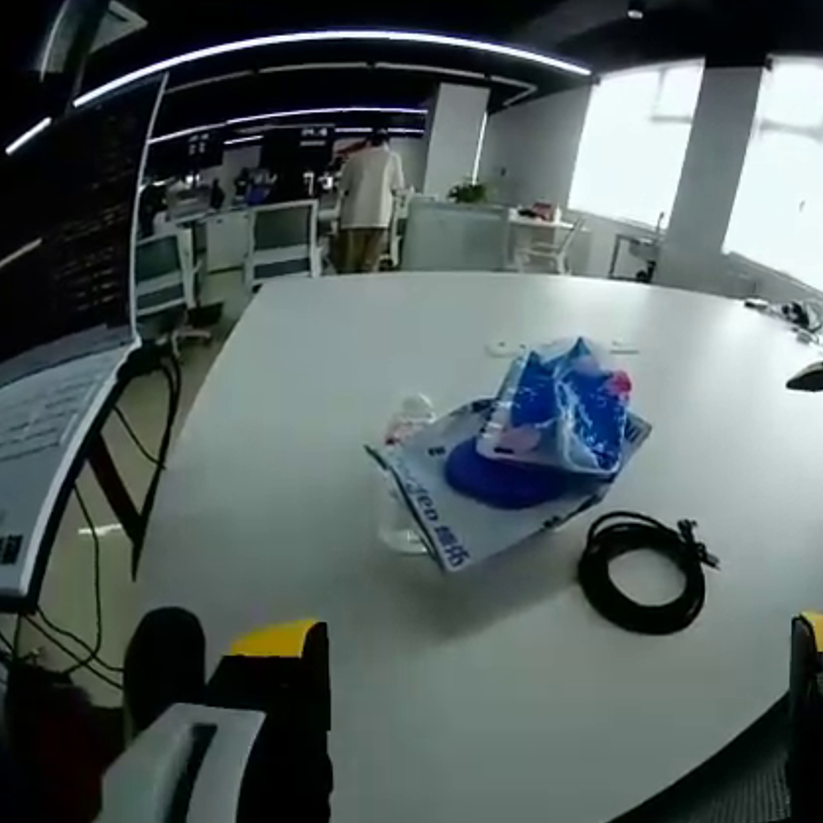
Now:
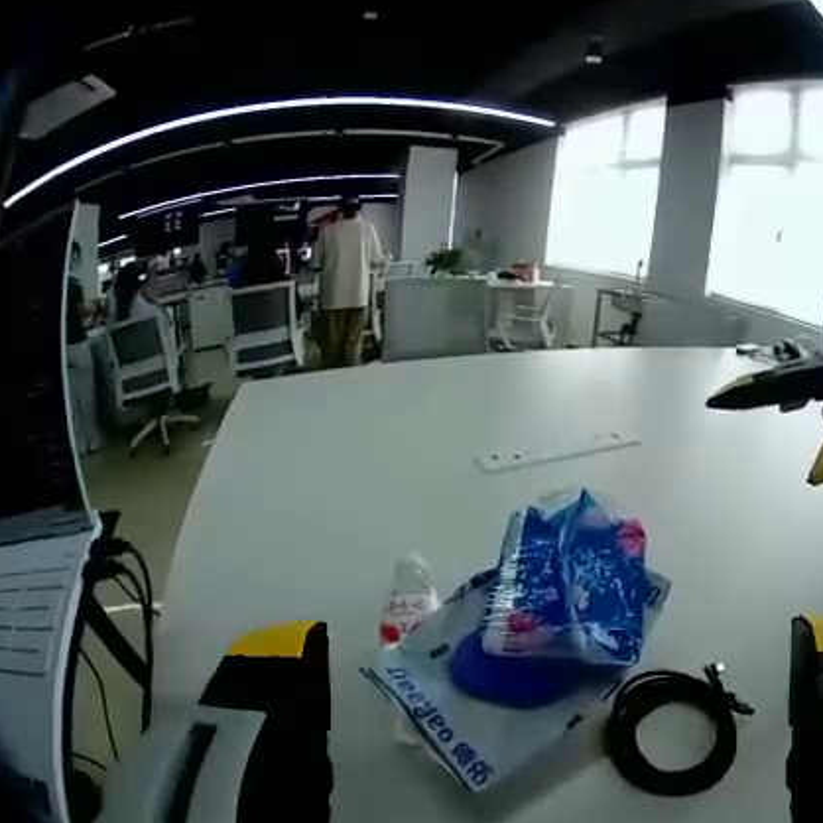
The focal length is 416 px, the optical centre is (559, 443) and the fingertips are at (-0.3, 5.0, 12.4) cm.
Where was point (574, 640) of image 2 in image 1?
[559, 448]
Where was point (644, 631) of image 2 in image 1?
[623, 458]
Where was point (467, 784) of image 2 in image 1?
[443, 564]
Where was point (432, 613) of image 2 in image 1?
[433, 423]
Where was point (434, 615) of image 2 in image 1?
[435, 424]
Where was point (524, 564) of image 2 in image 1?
[521, 395]
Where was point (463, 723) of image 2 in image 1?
[449, 511]
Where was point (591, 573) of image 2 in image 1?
[580, 407]
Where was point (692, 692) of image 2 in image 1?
[664, 541]
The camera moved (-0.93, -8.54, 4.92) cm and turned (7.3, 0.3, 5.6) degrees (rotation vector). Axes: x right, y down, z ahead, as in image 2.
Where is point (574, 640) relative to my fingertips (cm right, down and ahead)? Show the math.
Same point in image 1: (559, 448)
Lens distortion: too large to triangulate
Estimated depth ~ 23.6 cm
Right of the camera ~ 0.9 cm
Down from the camera ~ 12.2 cm
Offset = (right, down, depth) - fingertips = (0.9, 12.2, 23.6) - (-0.3, 5.0, 12.4) = (1.2, 7.2, 11.2) cm
Between the fingers? no
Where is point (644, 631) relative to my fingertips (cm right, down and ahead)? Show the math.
Same point in image 1: (623, 458)
Lens distortion: too large to triangulate
Estimated depth ~ 27.4 cm
Right of the camera ~ 6.2 cm
Down from the camera ~ 13.6 cm
Offset = (right, down, depth) - fingertips = (6.2, 13.6, 27.4) - (-0.3, 5.0, 12.4) = (6.5, 8.6, 15.0) cm
Between the fingers? no
